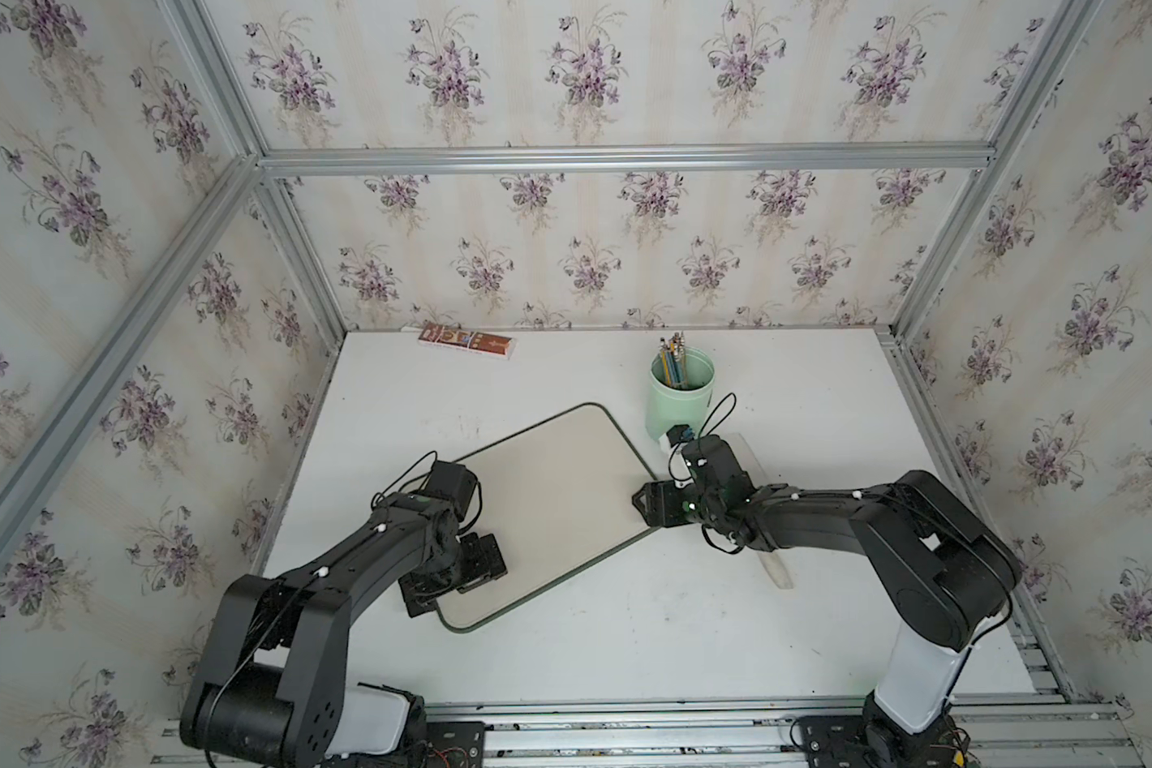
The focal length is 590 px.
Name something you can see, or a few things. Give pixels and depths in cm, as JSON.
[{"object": "red snack packet", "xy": [479, 342], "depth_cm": 120.0}, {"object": "coloured pencils bundle", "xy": [672, 353], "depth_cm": 95.3}]
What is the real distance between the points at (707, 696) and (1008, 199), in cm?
91.9
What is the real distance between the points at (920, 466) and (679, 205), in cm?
62.9
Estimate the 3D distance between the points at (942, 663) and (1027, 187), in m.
0.782
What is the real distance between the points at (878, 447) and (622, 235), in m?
0.598
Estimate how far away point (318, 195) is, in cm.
104.8
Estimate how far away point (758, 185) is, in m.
1.046
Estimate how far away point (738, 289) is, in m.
1.205
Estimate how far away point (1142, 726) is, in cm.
76.2
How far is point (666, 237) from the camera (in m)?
1.122
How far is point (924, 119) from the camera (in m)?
0.953
